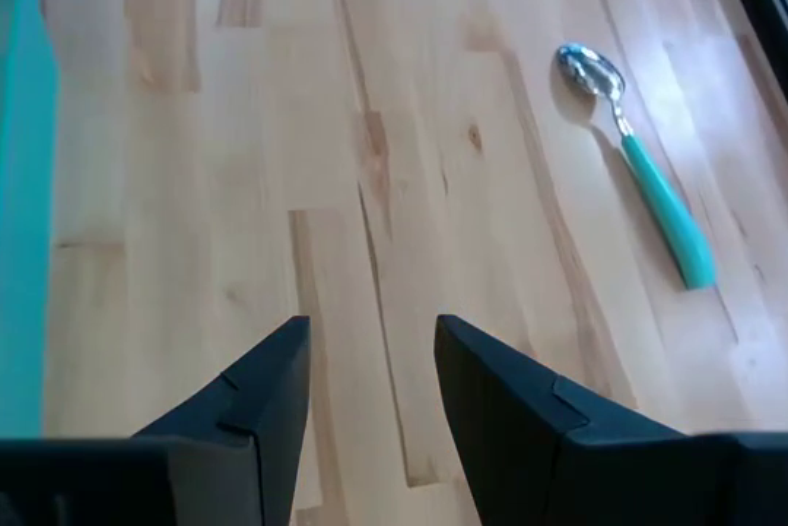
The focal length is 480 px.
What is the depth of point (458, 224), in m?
0.289
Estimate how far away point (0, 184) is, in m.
0.181
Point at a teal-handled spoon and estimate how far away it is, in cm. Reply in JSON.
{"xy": [585, 66], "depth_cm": 33.6}
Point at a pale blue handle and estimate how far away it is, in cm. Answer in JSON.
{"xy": [686, 240], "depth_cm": 30.0}
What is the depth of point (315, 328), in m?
0.255
